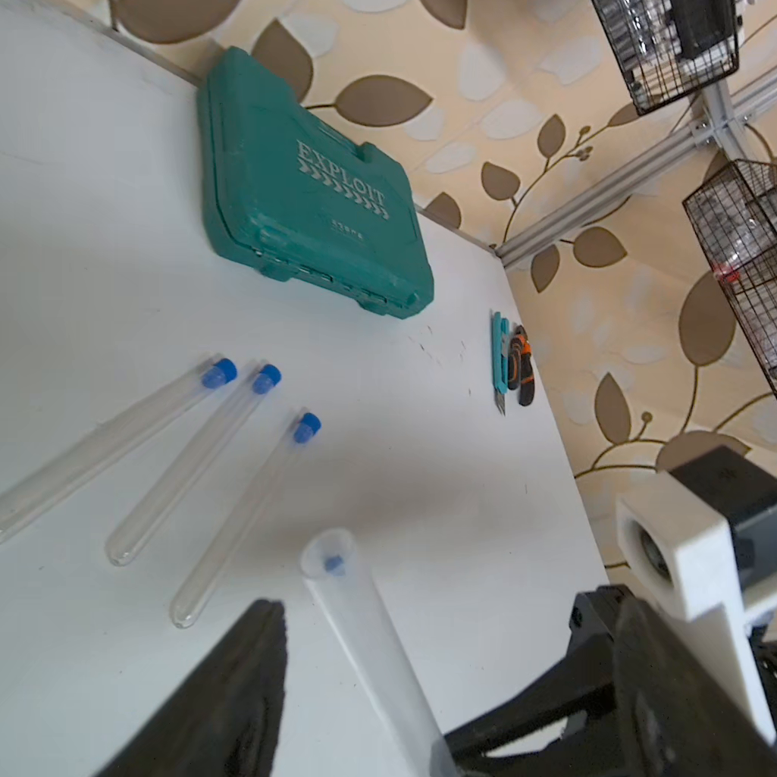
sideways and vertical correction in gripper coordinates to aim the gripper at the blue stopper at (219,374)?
162 millimeters left and 93 millimeters down
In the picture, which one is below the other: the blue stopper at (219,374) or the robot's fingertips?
The robot's fingertips
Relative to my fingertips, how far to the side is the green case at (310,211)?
122 millimeters left
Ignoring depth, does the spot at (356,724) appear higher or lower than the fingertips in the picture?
Lower
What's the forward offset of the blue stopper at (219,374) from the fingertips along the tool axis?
Roughly 243 millimeters
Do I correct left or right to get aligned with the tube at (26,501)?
Left
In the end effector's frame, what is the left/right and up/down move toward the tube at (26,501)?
209 millimeters left and 91 millimeters down
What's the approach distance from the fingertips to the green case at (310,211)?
Roughly 376 millimeters
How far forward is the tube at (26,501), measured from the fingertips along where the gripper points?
Roughly 127 millimeters
